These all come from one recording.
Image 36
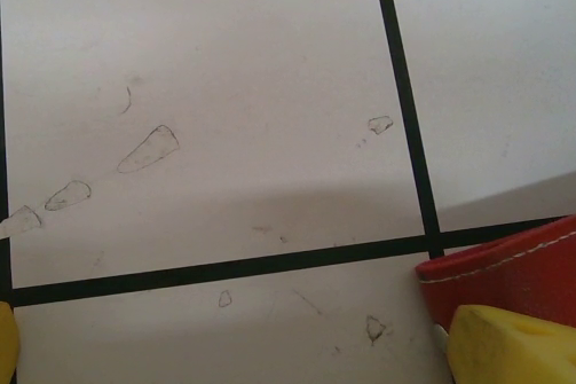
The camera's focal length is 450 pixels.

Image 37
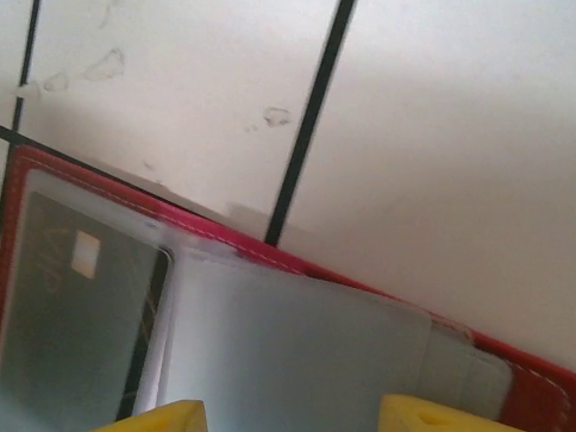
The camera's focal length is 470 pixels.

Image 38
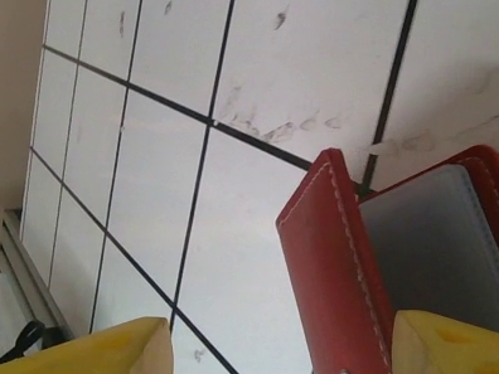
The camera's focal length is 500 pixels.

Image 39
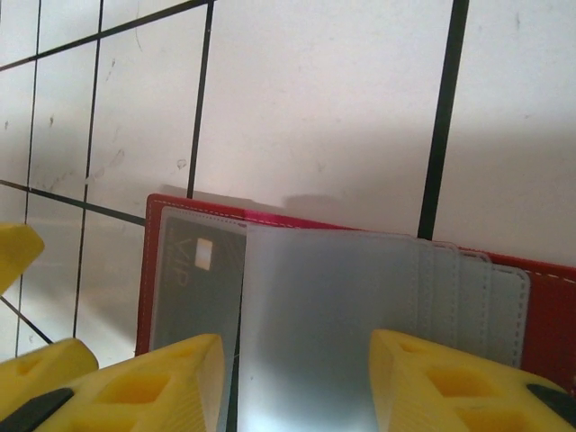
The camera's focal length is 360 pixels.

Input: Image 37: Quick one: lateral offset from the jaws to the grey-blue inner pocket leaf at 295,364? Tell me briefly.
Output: Something like 0.1 cm right.
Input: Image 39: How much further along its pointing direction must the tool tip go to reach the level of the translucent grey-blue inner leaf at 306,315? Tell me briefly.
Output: Roughly 1.3 cm.
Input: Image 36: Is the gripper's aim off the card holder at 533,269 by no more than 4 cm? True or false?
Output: False.
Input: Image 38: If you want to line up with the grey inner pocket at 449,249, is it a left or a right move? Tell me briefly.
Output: My answer: right.
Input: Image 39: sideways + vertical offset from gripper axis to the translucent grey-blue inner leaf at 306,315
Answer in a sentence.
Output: That's 0.3 cm right and 0.0 cm up.
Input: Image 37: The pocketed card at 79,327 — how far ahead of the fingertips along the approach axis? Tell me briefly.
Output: About 3.6 cm, forward only.
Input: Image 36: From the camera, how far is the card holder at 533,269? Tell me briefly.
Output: Roughly 9.5 cm.
